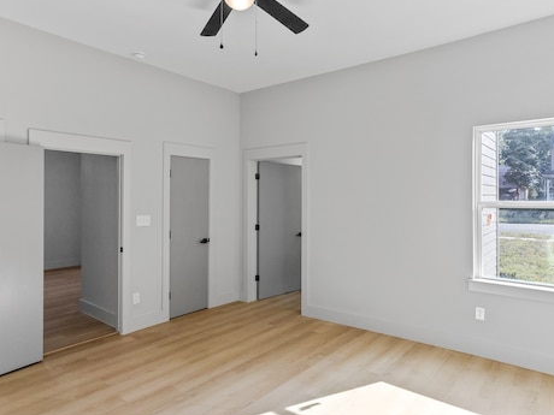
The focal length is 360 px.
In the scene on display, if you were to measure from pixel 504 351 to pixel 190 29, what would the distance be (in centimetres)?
427

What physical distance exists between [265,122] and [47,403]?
4.03 m

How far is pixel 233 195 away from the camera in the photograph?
5.56 metres

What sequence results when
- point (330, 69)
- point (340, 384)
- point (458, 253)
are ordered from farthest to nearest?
point (330, 69) > point (458, 253) > point (340, 384)

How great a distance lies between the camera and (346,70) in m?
4.41

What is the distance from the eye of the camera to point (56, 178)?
8.48m

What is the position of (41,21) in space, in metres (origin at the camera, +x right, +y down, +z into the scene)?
(-2.17, -1.73, 3.40)

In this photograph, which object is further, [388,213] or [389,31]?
[388,213]

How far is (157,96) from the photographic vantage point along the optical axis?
456 centimetres

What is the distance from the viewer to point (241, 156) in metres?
5.63

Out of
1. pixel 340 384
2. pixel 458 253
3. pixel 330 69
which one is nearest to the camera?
pixel 340 384

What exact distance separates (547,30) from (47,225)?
934 centimetres

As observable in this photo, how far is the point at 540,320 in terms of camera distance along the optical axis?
3.15 metres

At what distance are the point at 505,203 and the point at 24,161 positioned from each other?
449 cm

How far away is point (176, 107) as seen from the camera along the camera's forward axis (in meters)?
4.79

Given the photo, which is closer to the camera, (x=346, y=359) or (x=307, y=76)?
(x=346, y=359)

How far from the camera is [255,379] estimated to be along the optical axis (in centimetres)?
315

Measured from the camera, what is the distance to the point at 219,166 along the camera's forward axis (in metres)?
5.35

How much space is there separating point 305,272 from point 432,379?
6.93 feet

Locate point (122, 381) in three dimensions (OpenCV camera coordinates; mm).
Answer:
(-1306, 1478, 3125)

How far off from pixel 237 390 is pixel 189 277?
7.43 ft

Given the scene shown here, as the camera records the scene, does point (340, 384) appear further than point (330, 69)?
No

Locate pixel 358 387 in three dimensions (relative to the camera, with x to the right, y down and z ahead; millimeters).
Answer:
(677, 1494, 2984)
